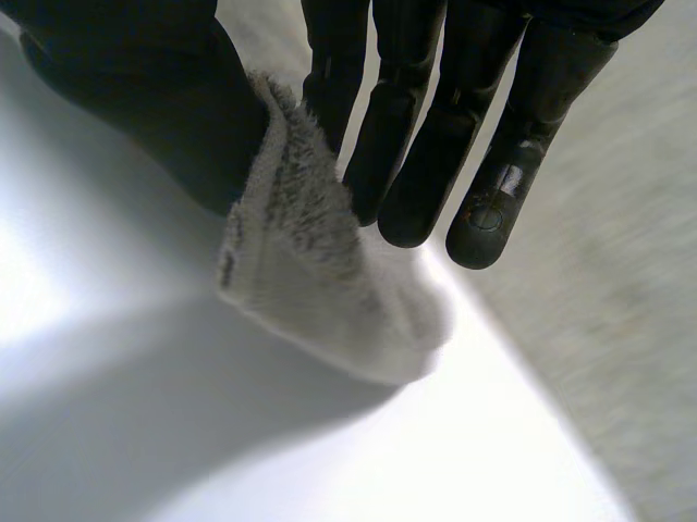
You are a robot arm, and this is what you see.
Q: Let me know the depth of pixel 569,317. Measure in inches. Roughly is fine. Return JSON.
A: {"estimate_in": 22}
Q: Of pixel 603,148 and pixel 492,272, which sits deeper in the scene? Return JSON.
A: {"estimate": "pixel 492,272"}
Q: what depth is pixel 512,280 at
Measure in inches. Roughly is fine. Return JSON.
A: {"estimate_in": 23}
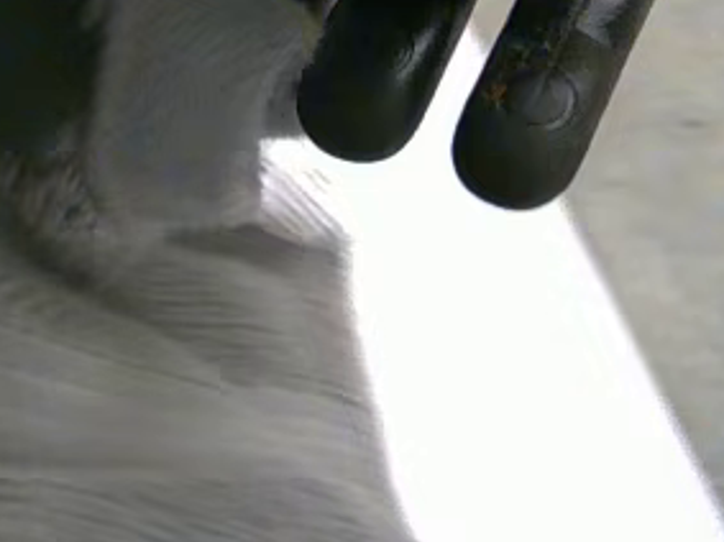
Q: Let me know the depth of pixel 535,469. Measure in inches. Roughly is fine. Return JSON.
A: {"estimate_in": 17}
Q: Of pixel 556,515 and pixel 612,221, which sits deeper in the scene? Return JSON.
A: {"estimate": "pixel 612,221"}
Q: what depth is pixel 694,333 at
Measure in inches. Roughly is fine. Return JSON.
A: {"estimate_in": 27}
